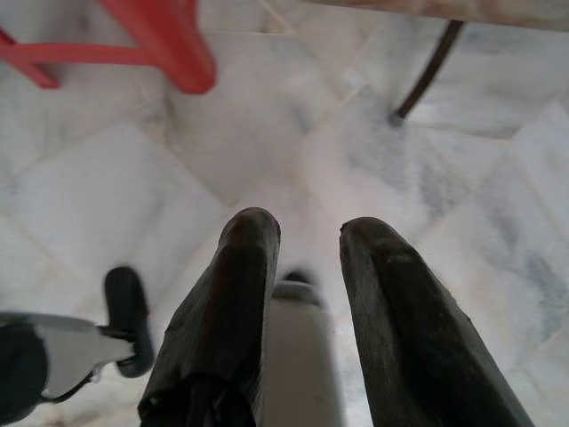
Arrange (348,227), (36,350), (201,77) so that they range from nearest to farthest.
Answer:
(348,227), (36,350), (201,77)

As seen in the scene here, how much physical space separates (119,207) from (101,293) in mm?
159

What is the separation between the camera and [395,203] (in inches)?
25.07

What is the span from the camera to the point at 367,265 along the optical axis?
0.076 m

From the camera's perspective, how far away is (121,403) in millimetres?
644

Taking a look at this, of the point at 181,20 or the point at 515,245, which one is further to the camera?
the point at 515,245

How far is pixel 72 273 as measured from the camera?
65.1cm

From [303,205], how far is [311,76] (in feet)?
0.760

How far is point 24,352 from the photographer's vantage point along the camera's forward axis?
322 mm

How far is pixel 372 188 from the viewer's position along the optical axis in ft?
2.093

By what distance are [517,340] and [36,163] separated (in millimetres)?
928

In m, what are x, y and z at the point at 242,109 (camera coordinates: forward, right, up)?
(0.645, -0.071, 0.180)

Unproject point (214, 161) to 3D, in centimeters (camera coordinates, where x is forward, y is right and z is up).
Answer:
(64.6, -12.1, 8.7)

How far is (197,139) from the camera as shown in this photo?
0.647 metres

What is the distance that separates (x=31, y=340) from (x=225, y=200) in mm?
366

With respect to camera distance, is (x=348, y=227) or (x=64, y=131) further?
(x=64, y=131)

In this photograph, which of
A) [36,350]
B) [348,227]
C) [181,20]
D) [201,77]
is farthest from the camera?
[201,77]

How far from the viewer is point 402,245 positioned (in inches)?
2.98

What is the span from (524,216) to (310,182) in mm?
390

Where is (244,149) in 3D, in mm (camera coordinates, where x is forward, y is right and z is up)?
(645, -66, 109)

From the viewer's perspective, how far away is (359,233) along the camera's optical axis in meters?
0.089

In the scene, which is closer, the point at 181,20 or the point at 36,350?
the point at 36,350

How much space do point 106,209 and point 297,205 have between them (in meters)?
0.348
